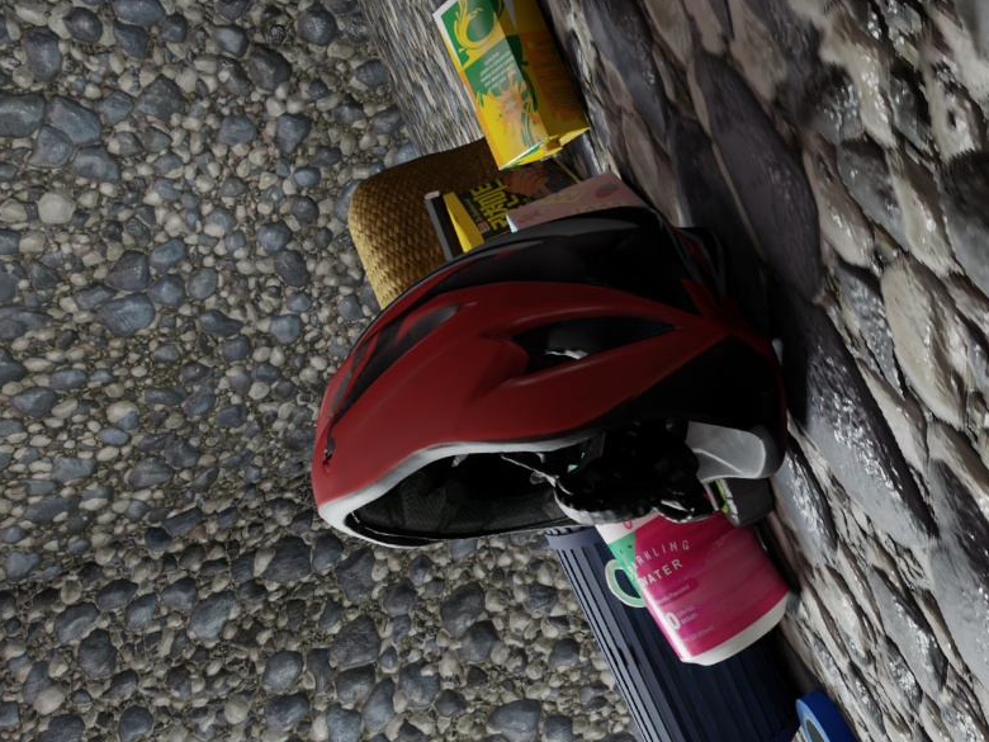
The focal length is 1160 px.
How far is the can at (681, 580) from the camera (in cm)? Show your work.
Endpoints: (609, 588), (789, 589)
True size ≈ 12.2 cm
Apparent size = √((789 - 609)² + (589 - 588)²) = 180 px
Depth = focal length × true size / apparent size = 1160 × 12.2 / 180 = 78.6 cm
